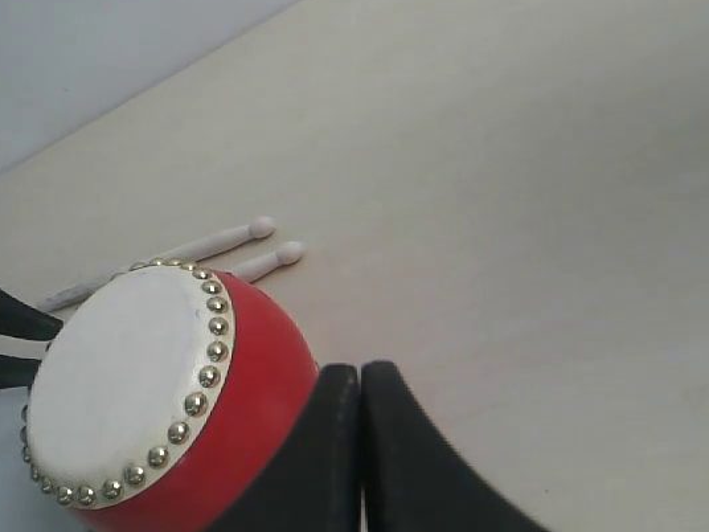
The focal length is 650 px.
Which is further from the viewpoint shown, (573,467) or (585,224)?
(585,224)

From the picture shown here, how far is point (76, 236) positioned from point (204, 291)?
1.083ft

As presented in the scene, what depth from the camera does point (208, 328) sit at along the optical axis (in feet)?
0.93

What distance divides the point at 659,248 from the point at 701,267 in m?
0.02

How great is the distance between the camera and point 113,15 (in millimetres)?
577

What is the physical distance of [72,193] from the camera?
61.3 cm

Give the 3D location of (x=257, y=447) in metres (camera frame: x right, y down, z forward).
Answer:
(-0.041, 0.076, 0.278)

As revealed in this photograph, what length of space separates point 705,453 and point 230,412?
0.19 meters

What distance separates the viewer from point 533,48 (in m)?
0.42

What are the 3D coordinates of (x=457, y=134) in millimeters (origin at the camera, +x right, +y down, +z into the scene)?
(66, -85, 416)

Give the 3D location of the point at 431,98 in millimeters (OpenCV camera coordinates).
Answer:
(53, -115, 443)

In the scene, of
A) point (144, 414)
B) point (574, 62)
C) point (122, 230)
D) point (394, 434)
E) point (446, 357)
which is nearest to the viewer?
point (394, 434)

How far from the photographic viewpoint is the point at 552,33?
423 millimetres

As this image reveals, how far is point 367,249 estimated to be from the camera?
1.314 feet

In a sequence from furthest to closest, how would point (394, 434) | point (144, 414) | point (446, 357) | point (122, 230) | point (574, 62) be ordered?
1. point (122, 230)
2. point (574, 62)
3. point (446, 357)
4. point (144, 414)
5. point (394, 434)

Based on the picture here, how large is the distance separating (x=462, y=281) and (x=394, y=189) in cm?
8.8

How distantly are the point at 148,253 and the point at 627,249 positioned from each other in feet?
1.13

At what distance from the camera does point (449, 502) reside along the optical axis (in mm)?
75

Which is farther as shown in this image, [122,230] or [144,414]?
[122,230]

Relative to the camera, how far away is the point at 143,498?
10.27 inches

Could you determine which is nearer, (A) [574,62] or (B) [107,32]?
(A) [574,62]

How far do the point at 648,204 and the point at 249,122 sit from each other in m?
0.32

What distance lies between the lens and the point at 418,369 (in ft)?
1.12
